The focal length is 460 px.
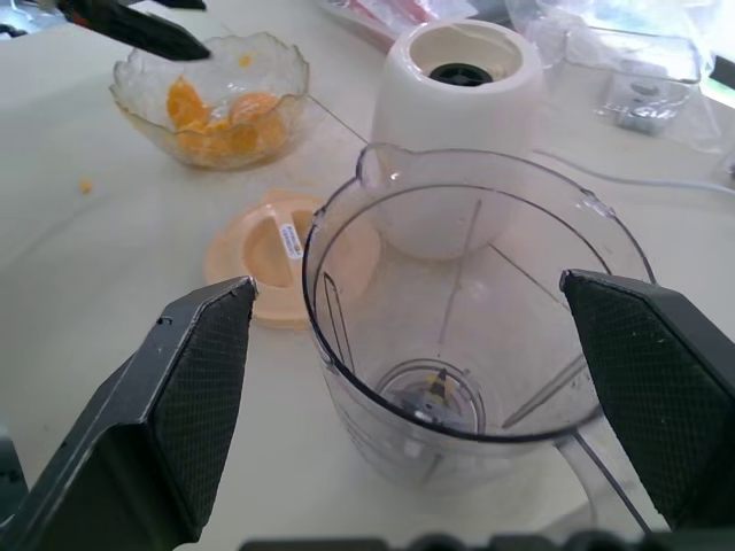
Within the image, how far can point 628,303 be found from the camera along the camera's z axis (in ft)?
0.255

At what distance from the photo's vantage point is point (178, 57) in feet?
1.146

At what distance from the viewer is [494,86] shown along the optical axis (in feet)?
0.960

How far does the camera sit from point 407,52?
1.069ft

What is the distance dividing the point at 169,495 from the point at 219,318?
0.029 m

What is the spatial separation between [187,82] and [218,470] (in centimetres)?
48.8

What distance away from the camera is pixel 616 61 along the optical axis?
0.500 meters

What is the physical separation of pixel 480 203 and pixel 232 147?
0.282 metres

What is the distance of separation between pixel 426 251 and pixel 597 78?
408 millimetres

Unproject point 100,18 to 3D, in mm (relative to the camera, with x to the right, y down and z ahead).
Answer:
(-187, -182, 318)

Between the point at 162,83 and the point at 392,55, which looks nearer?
the point at 392,55

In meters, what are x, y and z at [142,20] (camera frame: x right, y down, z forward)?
(-0.161, -0.187, 0.327)

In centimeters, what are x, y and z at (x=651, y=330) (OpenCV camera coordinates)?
(4.6, 0.9, 7.1)

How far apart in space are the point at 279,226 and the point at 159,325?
1.008 feet

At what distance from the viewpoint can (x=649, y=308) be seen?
73 millimetres

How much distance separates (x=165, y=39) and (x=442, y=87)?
0.213 metres

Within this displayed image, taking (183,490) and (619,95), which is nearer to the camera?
(183,490)

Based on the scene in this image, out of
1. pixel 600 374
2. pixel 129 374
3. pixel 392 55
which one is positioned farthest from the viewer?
pixel 392 55

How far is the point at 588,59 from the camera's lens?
511 mm

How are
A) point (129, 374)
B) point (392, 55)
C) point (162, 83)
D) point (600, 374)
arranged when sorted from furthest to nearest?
point (162, 83), point (392, 55), point (600, 374), point (129, 374)

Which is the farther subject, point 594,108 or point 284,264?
point 594,108

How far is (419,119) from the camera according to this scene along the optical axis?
0.994ft

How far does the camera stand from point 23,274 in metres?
0.371
